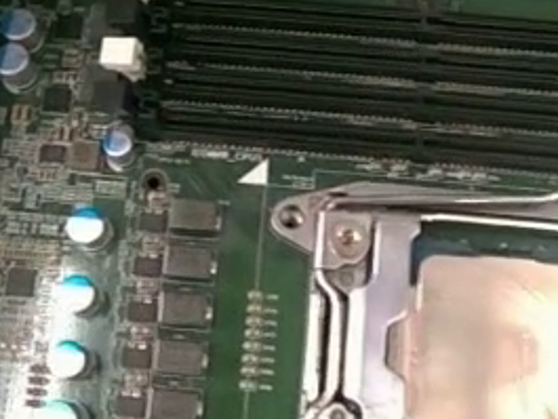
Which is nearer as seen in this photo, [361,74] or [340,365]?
[340,365]

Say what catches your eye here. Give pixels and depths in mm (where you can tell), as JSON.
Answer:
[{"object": "cpu cover", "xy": [506, 245], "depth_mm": 185}, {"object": "thin wire lever", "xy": [485, 201]}]

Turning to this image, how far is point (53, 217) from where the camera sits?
188 mm

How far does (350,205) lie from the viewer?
0.614 ft

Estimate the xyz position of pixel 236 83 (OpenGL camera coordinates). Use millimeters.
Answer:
(-10, 29, -194)

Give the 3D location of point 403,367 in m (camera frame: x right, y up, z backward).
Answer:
(0.026, -0.033, -0.175)

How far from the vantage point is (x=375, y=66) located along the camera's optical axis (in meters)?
0.195

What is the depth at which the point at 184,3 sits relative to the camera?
198mm

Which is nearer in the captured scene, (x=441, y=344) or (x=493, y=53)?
(x=441, y=344)

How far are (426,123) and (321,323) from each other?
0.053 m

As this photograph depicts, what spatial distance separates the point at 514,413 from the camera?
172 mm

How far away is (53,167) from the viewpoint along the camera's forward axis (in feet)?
0.626

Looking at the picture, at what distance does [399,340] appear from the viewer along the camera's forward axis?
0.579ft

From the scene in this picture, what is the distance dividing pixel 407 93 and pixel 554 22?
41 millimetres

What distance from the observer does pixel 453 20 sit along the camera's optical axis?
200mm

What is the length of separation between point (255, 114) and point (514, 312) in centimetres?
7.2

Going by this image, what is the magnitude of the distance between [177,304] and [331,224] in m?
0.038
